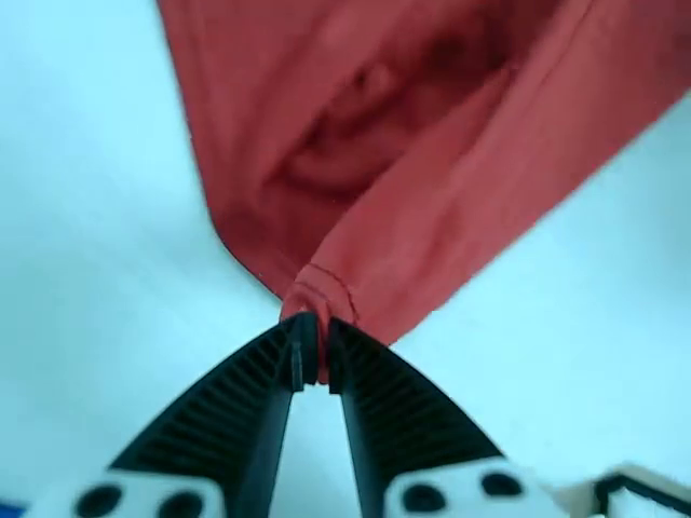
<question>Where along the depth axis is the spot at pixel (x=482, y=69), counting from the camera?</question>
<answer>About 206 mm.</answer>
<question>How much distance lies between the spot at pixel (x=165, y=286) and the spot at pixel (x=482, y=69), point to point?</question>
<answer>About 180 mm.</answer>
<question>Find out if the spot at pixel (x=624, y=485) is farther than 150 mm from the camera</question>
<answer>Yep.</answer>
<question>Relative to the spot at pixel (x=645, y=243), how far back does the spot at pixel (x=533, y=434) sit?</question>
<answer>About 34 mm.</answer>
